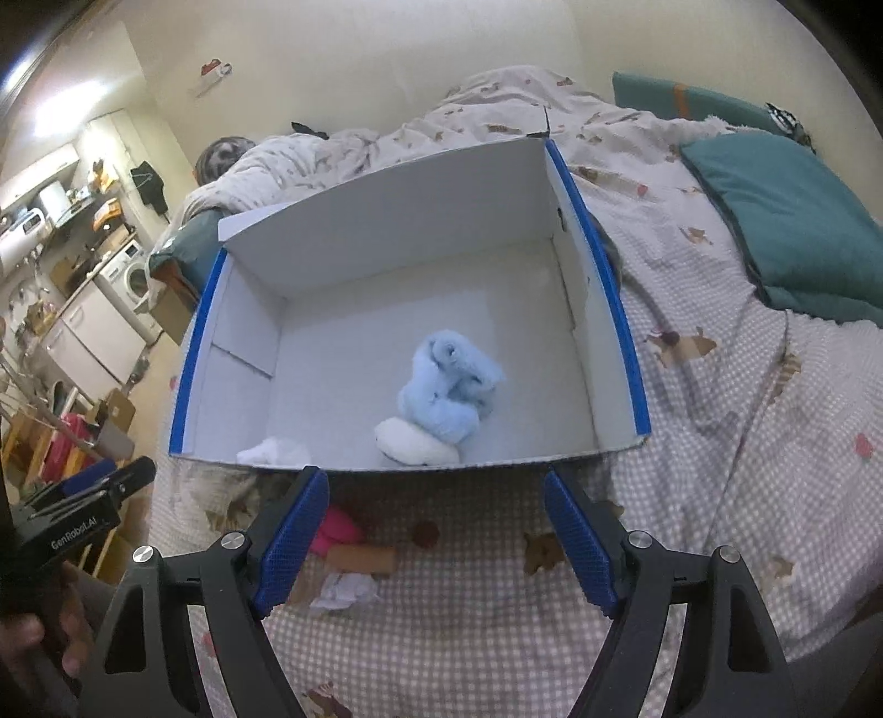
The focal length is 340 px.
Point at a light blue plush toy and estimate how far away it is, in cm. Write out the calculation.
Pixel: (446, 397)
Edge pixels: (424, 429), (474, 345)
Size in the image = sqrt((474 - 424)^2 + (429 - 345)^2) = 98 px
Actual size: about 6.9 cm
Distance = focal length * actual size / size in the image = 340 * 6.9 / 98 = 23.9 cm
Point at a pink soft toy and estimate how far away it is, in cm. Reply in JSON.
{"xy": [335, 529], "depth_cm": 22.3}
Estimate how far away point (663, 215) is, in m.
0.352
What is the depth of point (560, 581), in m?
0.173
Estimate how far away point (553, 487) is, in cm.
10.1
